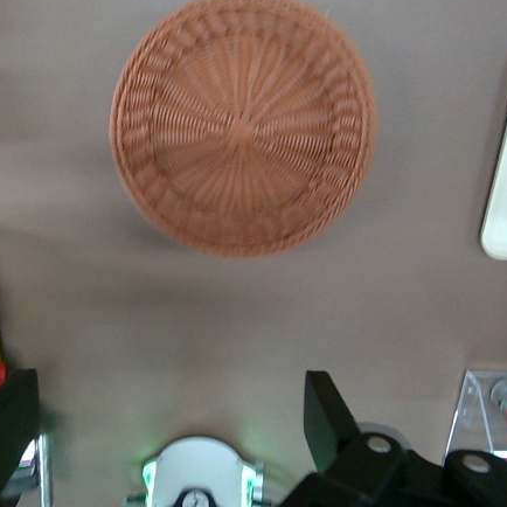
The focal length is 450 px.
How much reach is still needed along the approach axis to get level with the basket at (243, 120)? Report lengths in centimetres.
40.1 cm
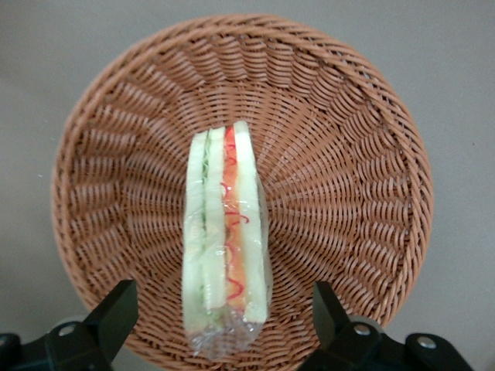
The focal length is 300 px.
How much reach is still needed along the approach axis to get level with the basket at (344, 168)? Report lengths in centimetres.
10.7 cm
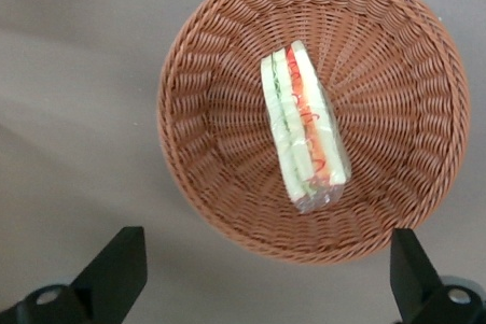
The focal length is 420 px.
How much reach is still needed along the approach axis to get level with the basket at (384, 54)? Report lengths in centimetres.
26.6 cm
